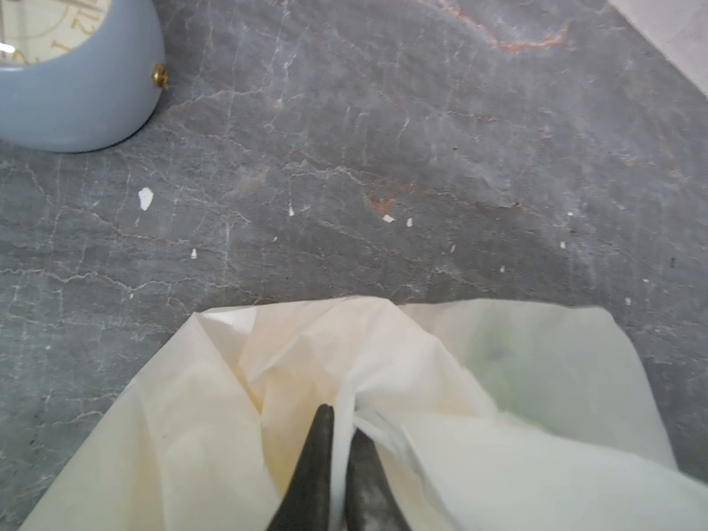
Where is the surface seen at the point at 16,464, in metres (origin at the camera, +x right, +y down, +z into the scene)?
(-0.139, 0.077, 0.120)

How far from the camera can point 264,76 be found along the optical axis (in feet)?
0.541

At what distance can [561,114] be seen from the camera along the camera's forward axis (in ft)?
0.775

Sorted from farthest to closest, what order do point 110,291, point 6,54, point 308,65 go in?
point 308,65
point 110,291
point 6,54

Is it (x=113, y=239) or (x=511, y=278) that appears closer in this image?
(x=113, y=239)

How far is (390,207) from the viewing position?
0.602ft

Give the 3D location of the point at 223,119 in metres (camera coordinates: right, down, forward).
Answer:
(-0.070, -0.074, 0.156)

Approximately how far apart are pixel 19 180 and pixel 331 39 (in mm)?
174

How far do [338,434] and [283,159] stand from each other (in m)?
0.134

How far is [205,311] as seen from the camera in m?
0.145

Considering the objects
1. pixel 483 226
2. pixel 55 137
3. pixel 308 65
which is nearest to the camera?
pixel 55 137

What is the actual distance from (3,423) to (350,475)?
0.155 meters

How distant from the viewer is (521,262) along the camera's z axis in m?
0.212

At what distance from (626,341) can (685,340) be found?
0.223 ft

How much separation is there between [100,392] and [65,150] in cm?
10.1

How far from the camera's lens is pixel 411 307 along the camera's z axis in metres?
0.183

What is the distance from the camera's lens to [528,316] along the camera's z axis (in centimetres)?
21.0

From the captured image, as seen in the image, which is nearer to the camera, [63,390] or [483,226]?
[63,390]

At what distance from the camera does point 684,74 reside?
0.293m

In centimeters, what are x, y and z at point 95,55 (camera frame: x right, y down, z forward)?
(-9.1, -6.9, 9.9)

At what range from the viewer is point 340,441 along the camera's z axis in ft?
0.243

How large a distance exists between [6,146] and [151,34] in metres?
0.082

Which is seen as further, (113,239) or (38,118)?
(113,239)
